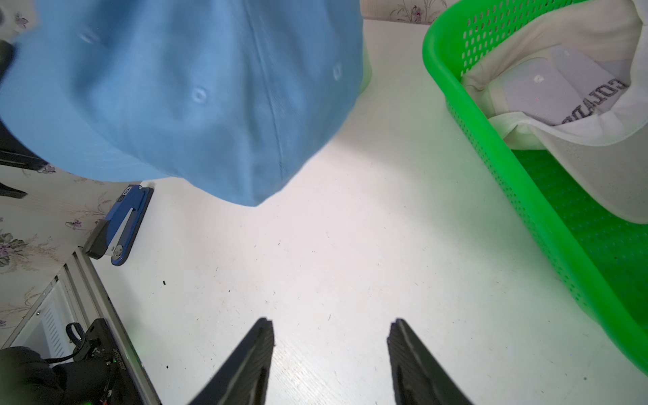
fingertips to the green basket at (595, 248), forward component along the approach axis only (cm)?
12.0
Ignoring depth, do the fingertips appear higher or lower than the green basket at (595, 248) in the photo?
lower
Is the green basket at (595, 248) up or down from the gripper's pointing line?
down
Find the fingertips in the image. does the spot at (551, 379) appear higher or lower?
lower
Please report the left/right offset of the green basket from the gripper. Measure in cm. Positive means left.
-26.4
